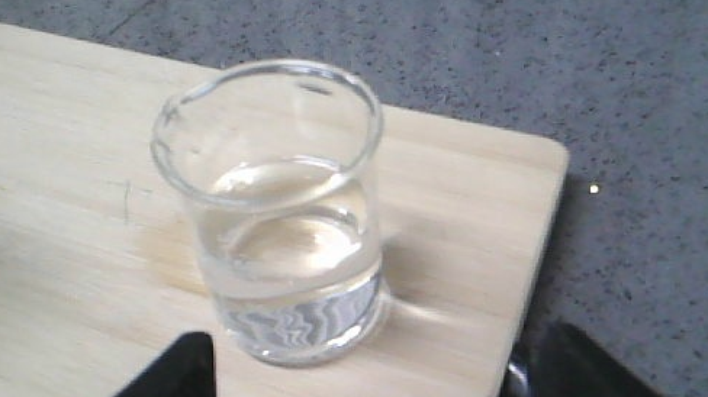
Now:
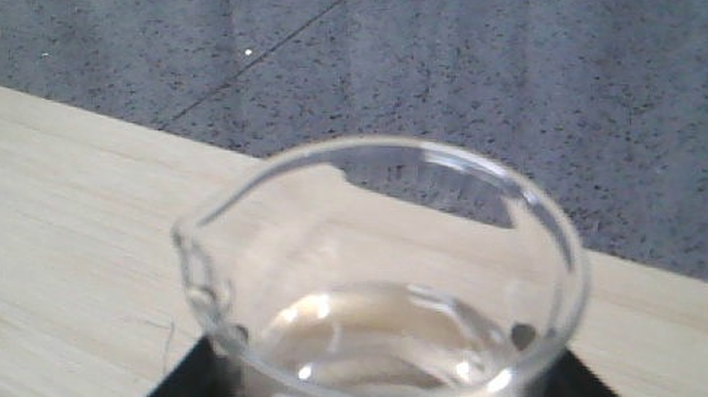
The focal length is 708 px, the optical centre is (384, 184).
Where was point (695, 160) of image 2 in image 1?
[527, 43]
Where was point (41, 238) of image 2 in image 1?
[19, 131]
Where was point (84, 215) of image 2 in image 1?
[50, 112]
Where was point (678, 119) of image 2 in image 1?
[520, 11]
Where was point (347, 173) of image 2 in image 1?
hidden
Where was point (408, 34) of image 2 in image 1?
out of view
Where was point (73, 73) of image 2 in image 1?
out of view
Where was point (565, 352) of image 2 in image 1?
on the gripper
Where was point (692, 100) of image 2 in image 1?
out of view
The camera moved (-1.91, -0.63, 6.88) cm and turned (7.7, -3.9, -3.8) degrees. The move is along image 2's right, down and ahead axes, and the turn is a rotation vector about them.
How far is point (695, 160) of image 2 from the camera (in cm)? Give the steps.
Match in image 1: (527, 43)
Lens distortion: small
Without the rotation = (527, 43) rotated by (-7.7, 3.9, 3.8) degrees = (581, 150)
Parallax in x = 581 − 695 = -114 px
Pixels from centre = 581 − 384 = 197 px
Depth = (focal length × move right − pixels from centre × move ahead) / parallax = (708 × (-1.91) − 197 × 6.88) / (-114) = (-1352.28 − 1355.36) / (-114) = -2707.64 / (-114) = 23.8 cm
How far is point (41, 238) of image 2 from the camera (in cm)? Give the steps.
Match in image 1: (19, 131)
Lens distortion: small
Without the rotation = (19, 131) rotated by (-7.7, 3.9, 3.8) degrees = (80, 205)
Parallax in x = 80 − 41 = 39 px
Pixels from centre = 80 − 384 = -304 px
Depth = (focal length × move right − pixels from centre × move ahead) / parallax = (708 × (-1.91) − (-304) × 6.88) / 39 = (-1352.28 − (-2091.52)) / 39 = 739.24 / 39 = 19.0 cm
